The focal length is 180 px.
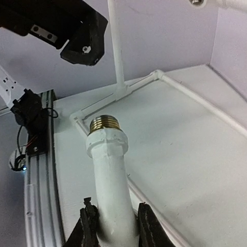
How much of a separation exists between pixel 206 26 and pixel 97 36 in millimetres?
738

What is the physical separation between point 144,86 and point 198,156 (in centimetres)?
35.8

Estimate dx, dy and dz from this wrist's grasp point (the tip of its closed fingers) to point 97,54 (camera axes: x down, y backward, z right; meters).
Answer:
(-0.109, -0.047, -0.020)

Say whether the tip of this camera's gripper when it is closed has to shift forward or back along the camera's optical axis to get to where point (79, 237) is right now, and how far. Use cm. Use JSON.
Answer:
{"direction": "back", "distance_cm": 3.1}

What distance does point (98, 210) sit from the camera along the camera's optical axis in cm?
8.9

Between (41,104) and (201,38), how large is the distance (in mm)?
721

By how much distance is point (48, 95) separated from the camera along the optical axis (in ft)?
2.209

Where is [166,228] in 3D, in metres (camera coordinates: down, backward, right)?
(0.233, -0.340, 0.098)

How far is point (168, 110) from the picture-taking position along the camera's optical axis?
0.588 m

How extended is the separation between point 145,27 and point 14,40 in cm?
48.3

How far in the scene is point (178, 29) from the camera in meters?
0.644

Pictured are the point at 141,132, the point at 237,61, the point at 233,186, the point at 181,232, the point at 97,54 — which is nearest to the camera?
the point at 97,54

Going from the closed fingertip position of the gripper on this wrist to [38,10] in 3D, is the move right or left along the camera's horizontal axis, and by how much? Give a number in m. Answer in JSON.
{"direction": "left", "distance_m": 0.088}

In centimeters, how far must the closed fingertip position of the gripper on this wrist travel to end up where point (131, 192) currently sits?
34.0

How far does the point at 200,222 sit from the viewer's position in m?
0.338

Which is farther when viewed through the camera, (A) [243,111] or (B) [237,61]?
(B) [237,61]

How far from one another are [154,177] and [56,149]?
304 millimetres

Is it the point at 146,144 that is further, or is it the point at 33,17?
the point at 146,144

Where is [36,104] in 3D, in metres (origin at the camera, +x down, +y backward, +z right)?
(-0.055, -0.475, -0.255)

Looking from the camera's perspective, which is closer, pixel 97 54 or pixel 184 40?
pixel 97 54

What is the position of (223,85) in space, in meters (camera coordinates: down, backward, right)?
(-0.159, -0.657, 0.422)

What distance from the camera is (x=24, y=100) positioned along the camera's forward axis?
445mm

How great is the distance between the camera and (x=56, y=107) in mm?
658

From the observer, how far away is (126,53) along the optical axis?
0.664m

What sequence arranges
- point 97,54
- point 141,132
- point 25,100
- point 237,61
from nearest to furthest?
point 97,54 → point 25,100 → point 141,132 → point 237,61

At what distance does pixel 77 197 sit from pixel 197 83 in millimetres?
610

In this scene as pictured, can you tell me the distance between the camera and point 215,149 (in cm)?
46.4
